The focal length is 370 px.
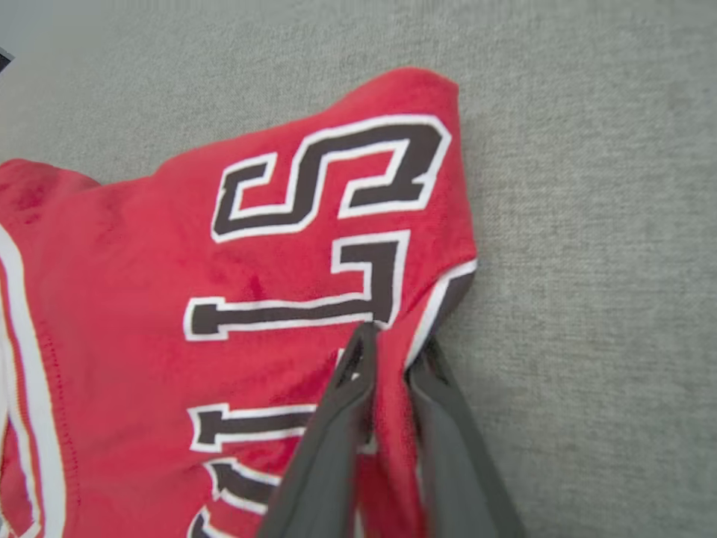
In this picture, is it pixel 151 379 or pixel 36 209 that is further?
pixel 36 209

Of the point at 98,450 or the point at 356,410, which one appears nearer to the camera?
the point at 356,410

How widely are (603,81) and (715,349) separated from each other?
2.86 inches

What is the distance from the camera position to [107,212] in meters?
0.133

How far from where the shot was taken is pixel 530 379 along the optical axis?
3.28 inches

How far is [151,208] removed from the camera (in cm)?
12.7

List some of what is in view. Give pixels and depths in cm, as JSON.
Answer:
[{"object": "jersey", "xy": [134, 300], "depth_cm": 11.4}]

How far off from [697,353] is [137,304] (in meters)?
0.144

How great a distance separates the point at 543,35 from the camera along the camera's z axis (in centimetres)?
10.9

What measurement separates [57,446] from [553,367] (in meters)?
0.156

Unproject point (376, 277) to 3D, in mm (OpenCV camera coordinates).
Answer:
(4, 2, 91)

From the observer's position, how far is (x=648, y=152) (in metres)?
0.085

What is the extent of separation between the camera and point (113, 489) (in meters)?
0.114

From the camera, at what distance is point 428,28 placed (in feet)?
0.428

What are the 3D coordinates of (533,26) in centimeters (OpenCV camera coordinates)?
(5.3, -7.3, 11.2)

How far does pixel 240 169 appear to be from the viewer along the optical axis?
11.1 centimetres

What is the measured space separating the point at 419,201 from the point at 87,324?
110mm

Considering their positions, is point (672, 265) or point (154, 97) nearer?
point (672, 265)
